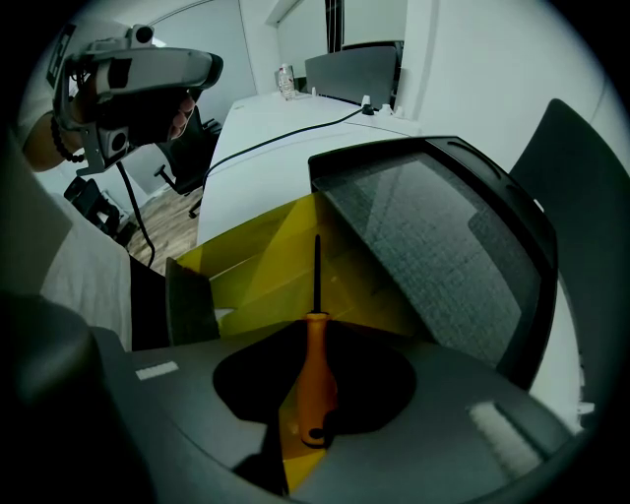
### The grey-lined lid at 433,246 and the spot at pixel 213,309: which one is nearer to the camera? Format: JSON
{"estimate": "grey-lined lid at 433,246"}

### Can you estimate how far the screwdriver at 315,364 is from the spot at pixel 411,169? In cm, please. Format: JSON
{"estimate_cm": 18.9}

### What's the camera depth reading for the yellow container at 246,256? In cm, please. Format: JSON
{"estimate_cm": 14.1}

### The screwdriver at 315,364 — depth? In cm, please. Format: JSON
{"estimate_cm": 10.0}

### Assess if the spot at pixel 278,171 is at a larger distance from the camera than the spot at pixel 359,310. Format: JSON
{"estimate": true}

### I'd like the distance from the camera to the spot at pixel 334,274. In cm, please. Format: JSON
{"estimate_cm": 13.4}

